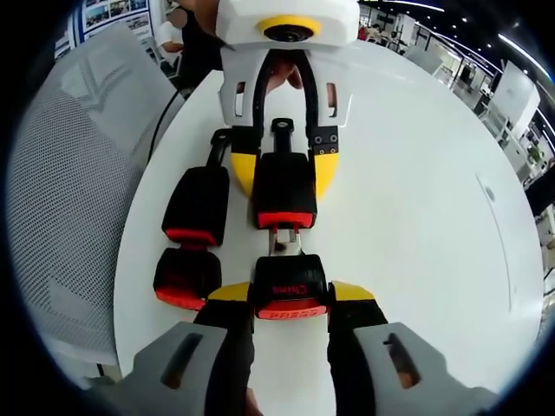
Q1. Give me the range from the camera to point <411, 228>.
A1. 6.5 inches.

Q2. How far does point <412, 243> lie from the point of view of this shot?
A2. 6.1 inches.

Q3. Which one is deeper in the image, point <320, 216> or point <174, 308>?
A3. Point <320, 216>.

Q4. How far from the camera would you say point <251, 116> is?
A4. 4.7 inches.

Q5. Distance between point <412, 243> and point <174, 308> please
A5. 9.2 inches.

